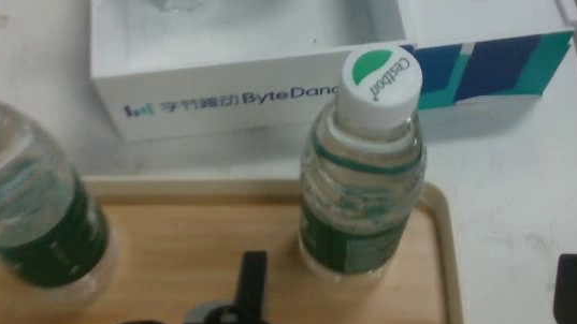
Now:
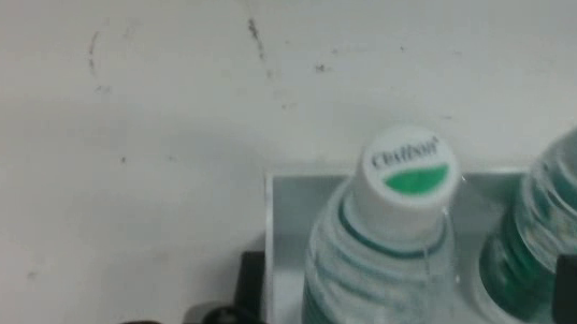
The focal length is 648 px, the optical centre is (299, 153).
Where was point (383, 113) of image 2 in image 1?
out of view
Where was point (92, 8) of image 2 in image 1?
out of view
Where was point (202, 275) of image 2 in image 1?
out of view
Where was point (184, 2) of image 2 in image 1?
out of view
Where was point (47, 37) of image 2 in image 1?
out of view
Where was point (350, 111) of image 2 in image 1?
out of view
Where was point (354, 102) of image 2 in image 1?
out of view
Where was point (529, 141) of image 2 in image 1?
out of view
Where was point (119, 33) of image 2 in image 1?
out of view
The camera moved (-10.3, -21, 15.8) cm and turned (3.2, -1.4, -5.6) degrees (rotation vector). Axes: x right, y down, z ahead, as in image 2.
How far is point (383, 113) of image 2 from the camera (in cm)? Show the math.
In image 1: out of view, so can't triangulate
Depth ≈ 44.1 cm
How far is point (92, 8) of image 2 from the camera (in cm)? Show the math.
In image 1: out of view, so can't triangulate
Depth ≈ 48.2 cm
